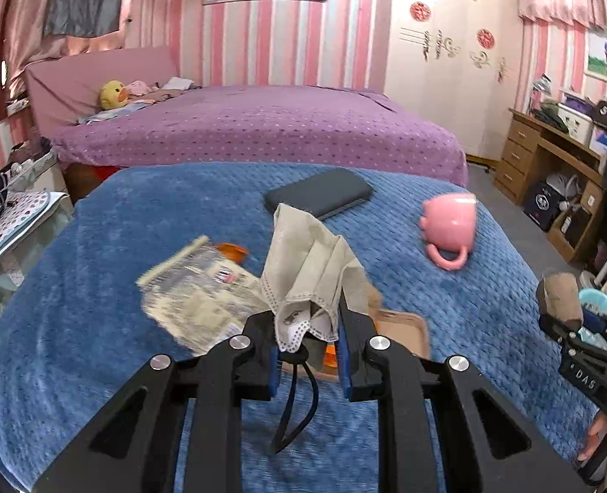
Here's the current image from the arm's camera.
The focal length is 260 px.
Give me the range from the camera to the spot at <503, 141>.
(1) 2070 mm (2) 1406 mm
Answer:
(1)
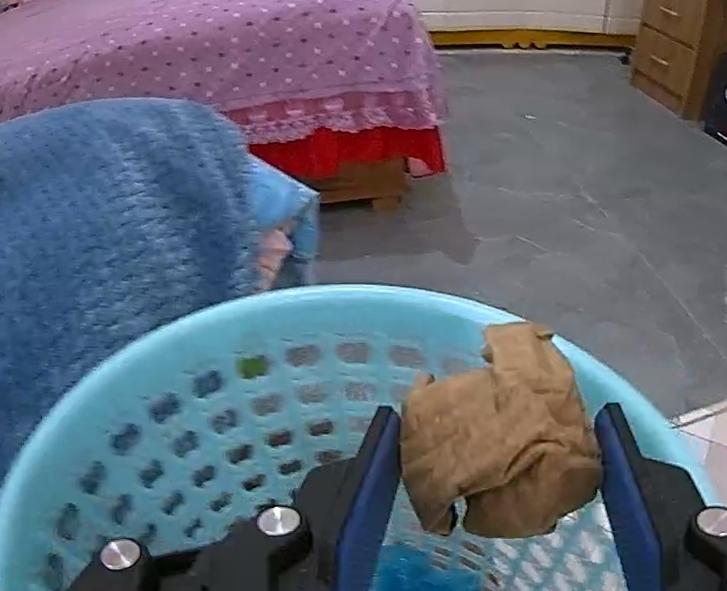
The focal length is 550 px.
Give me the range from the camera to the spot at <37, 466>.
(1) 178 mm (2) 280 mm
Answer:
(1)
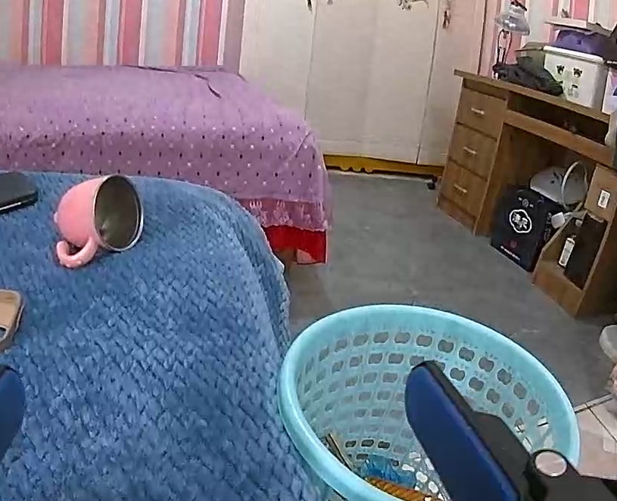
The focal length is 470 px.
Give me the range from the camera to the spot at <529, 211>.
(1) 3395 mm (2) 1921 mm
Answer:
(2)
